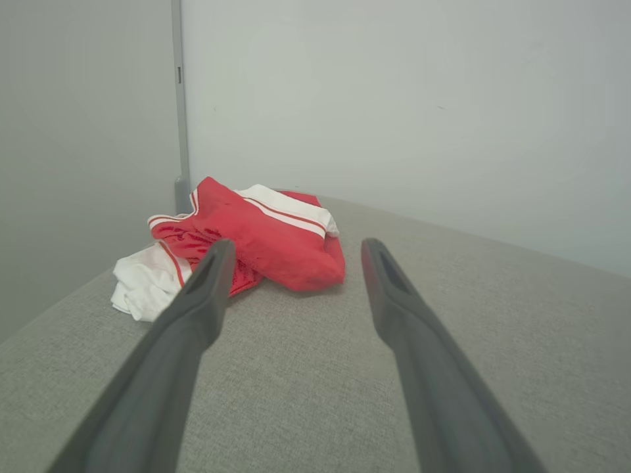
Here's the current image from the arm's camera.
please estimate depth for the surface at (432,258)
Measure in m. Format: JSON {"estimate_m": 0.402}
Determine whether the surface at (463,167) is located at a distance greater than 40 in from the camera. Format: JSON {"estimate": false}
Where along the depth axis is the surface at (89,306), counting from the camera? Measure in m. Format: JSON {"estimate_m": 0.300}
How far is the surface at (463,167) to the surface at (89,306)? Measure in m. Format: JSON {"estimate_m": 0.630}
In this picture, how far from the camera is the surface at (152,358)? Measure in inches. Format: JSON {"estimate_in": 2.5}
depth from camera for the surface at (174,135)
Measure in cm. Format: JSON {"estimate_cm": 79.8}
